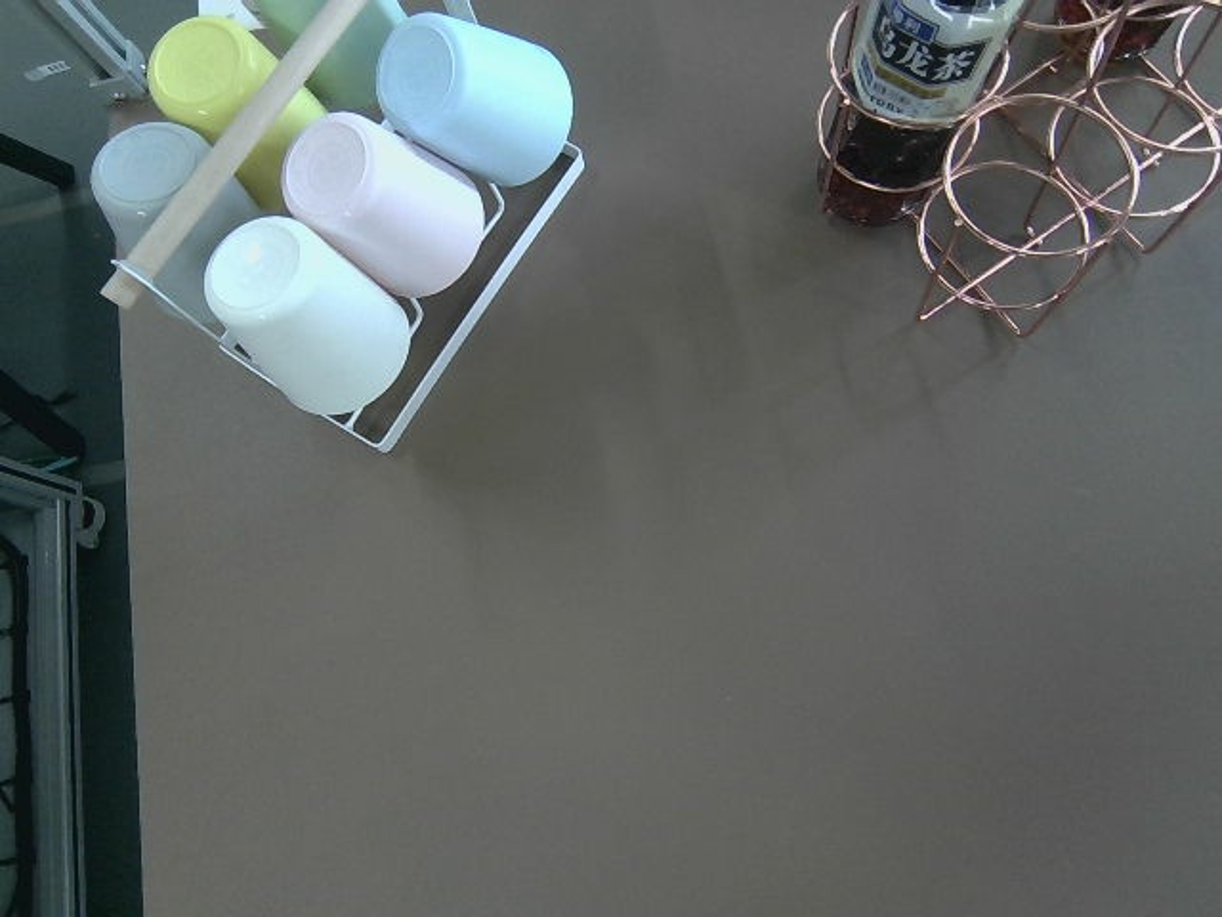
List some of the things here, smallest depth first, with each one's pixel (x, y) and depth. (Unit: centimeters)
1. dark glass bottle: [917, 67]; 39.9 cm
2. white cup: [331, 339]; 41.9 cm
3. white cup: [140, 169]; 42.1 cm
4. white cup: [403, 214]; 42.6 cm
5. yellow cup: [201, 73]; 43.2 cm
6. light blue cup: [497, 106]; 43.6 cm
7. copper wire bottle rack: [1096, 127]; 54.0 cm
8. white wire cup rack: [442, 323]; 55.9 cm
9. gray metal frame: [119, 69]; 60.2 cm
10. gray metal frame: [50, 518]; 134.9 cm

